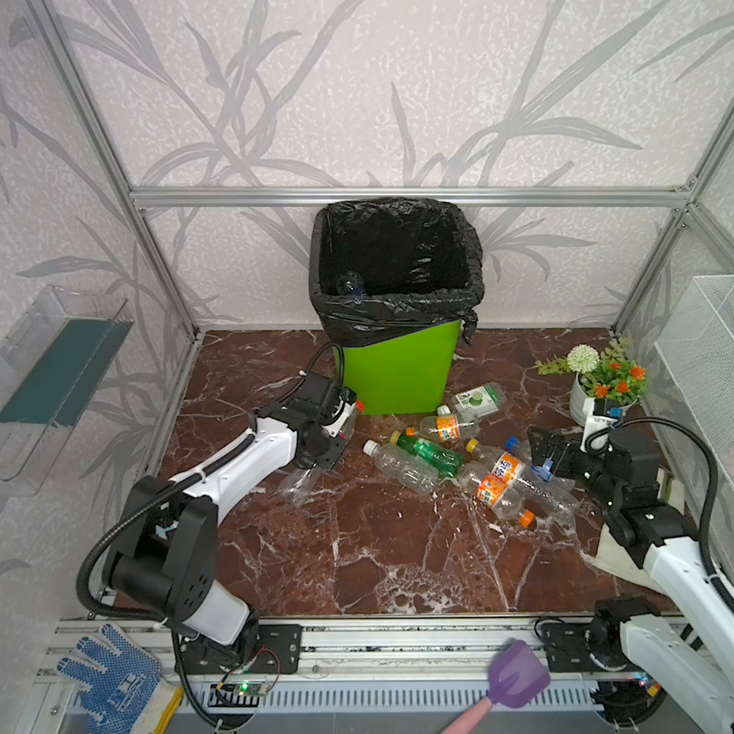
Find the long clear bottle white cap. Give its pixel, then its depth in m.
(394, 460), 0.924 m
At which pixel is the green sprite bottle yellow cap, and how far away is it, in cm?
(447, 461), 91.6 cm
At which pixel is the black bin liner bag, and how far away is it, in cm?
(451, 288), 76.5 cm
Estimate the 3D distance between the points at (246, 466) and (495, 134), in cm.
78.8
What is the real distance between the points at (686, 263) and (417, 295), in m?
0.70
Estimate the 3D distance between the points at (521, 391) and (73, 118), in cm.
107.9
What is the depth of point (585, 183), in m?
0.98
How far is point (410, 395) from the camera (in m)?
1.03
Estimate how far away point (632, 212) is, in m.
1.03
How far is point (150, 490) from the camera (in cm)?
46.0
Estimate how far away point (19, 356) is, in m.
0.70
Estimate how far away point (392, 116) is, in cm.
87.3
